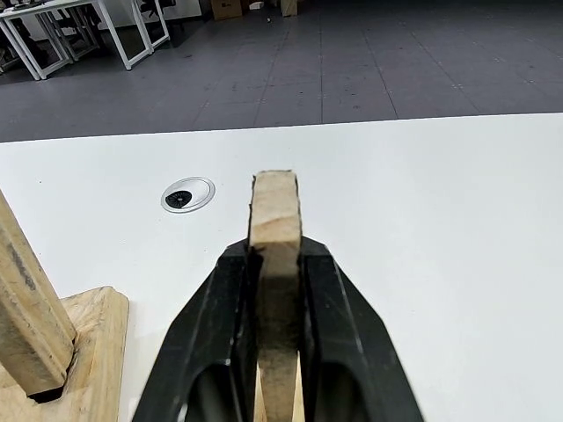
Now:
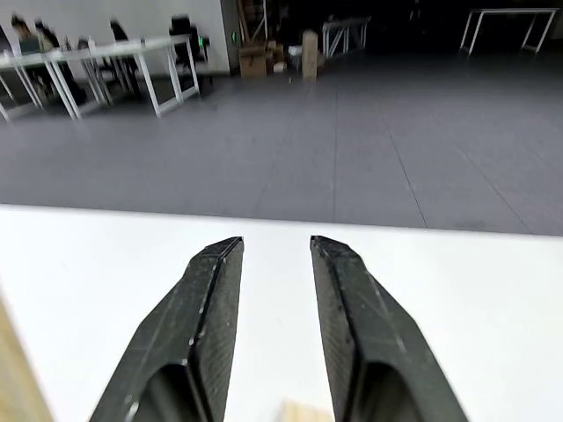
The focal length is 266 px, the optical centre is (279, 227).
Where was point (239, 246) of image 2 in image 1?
on the gripper
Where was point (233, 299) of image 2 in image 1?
on the gripper
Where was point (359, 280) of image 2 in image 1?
on the gripper
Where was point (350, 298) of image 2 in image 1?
on the gripper
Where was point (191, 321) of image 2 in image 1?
on the gripper
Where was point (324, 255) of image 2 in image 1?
on the gripper
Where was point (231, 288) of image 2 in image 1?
on the gripper
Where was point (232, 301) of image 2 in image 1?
on the gripper
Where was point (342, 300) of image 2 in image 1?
on the gripper
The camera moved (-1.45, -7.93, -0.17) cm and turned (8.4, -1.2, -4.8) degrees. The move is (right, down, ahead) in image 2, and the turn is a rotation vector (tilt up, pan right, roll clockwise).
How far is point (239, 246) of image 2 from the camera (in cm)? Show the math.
Match in image 1: it moves with the camera, so can't triangulate
Depth by eye ≈ 9.2 cm
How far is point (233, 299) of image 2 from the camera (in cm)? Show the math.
Match in image 1: it moves with the camera, so can't triangulate
Depth by eye ≈ 8.4 cm
